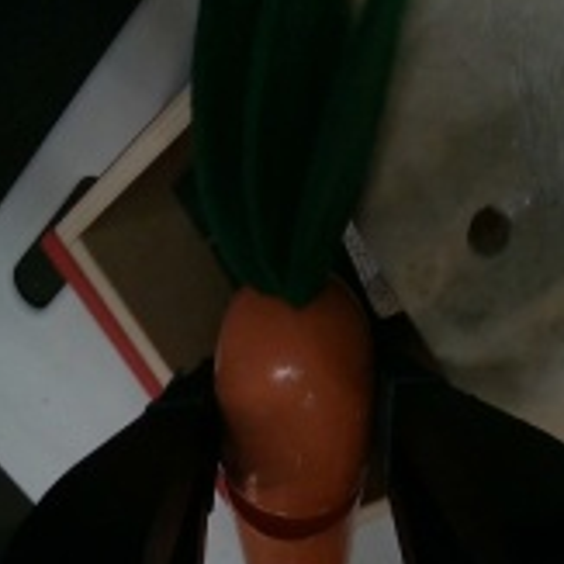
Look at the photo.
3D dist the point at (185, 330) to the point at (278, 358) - 2.8 inches
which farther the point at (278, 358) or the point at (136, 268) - the point at (136, 268)
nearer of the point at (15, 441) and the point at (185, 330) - the point at (185, 330)
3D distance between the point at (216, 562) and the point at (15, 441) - 5.4 inches
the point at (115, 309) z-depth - 6.2 inches
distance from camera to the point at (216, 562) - 13.1 inches
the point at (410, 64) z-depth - 4.3 inches
